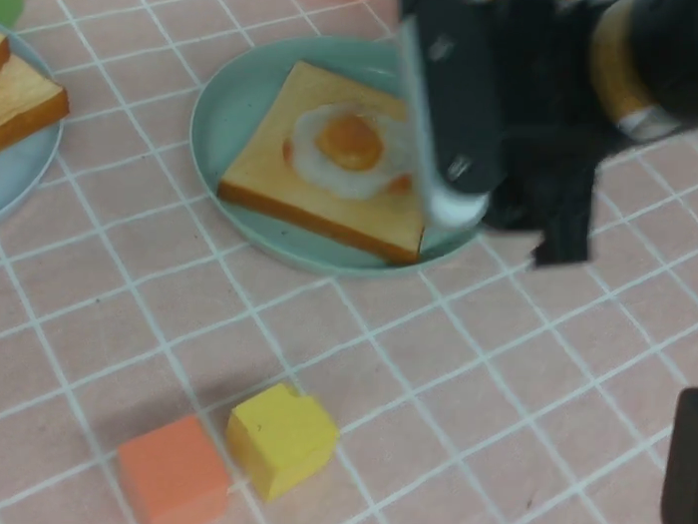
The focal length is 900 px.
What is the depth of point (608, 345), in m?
0.51
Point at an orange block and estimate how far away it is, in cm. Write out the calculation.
Location: (174, 477)
Opposite edges: (128, 501), (219, 456)
Apparent span = sqrt((219 - 128)**2 + (501 - 456)**2) = 102 px
Actual span ~ 4.0 cm
Depth = focal length * actual span / apparent span = 900 * 4.0 / 102 = 35.3 cm
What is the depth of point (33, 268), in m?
0.46
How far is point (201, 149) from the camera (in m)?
0.52
